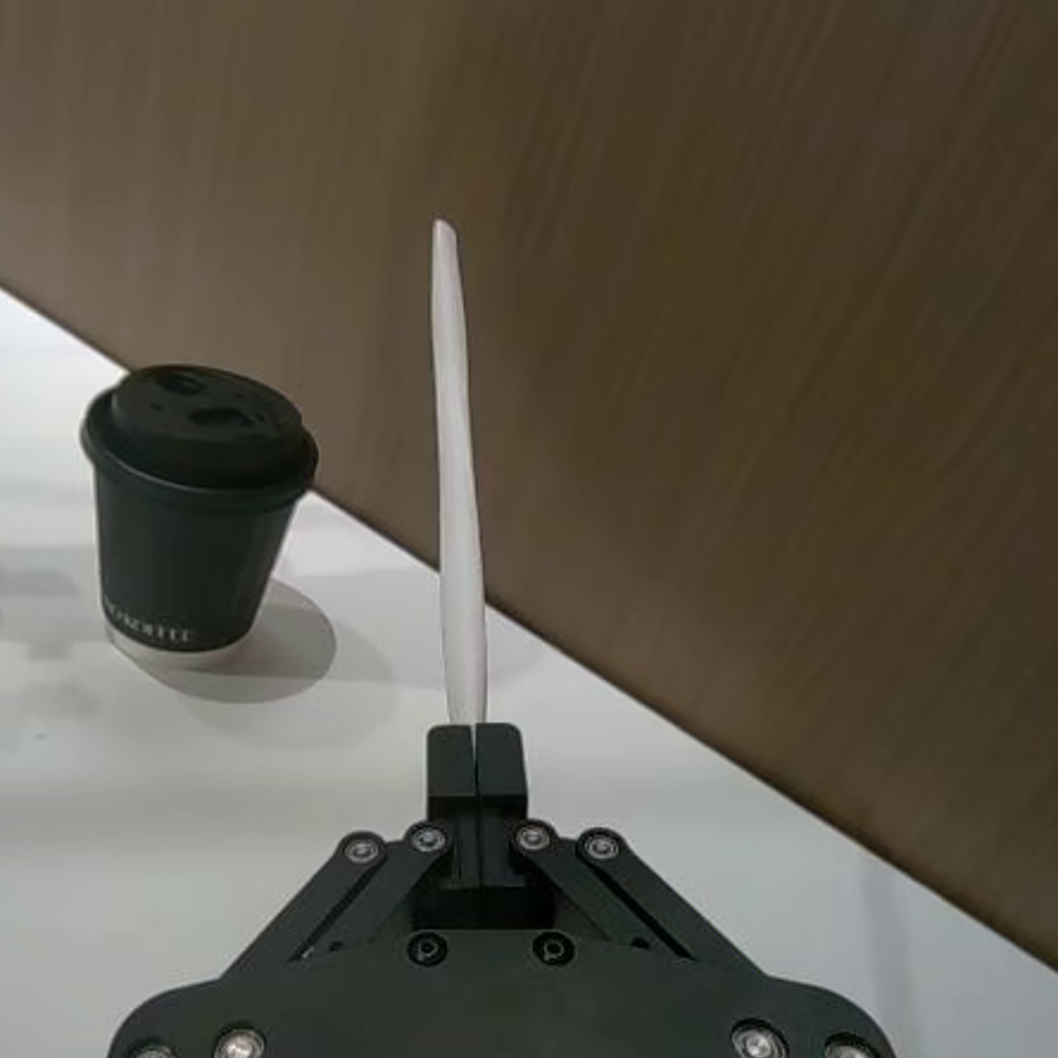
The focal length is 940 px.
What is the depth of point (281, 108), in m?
0.479
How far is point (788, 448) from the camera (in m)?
0.376
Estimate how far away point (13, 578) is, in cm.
41.2
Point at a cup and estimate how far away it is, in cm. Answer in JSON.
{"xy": [205, 460], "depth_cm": 33.1}
